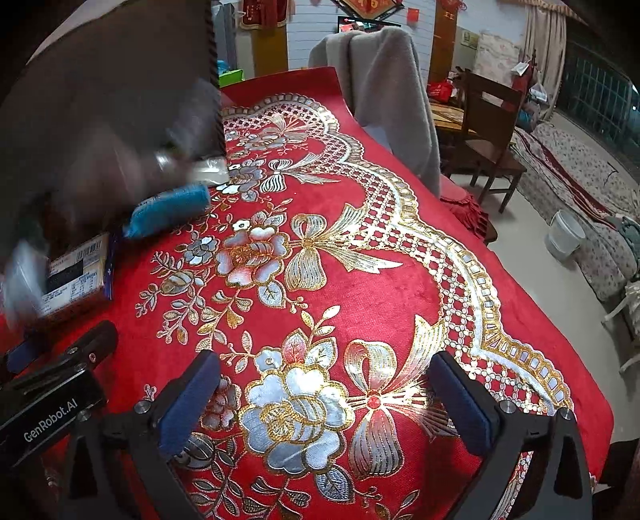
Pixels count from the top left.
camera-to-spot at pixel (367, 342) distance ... 0.123 m
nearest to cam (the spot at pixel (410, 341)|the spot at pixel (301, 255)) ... the spot at pixel (410, 341)
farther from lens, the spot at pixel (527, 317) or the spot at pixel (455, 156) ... the spot at pixel (455, 156)
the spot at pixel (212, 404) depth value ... 0.103 m
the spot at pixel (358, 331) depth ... 0.128 m
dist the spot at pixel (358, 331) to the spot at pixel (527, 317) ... 0.118 m
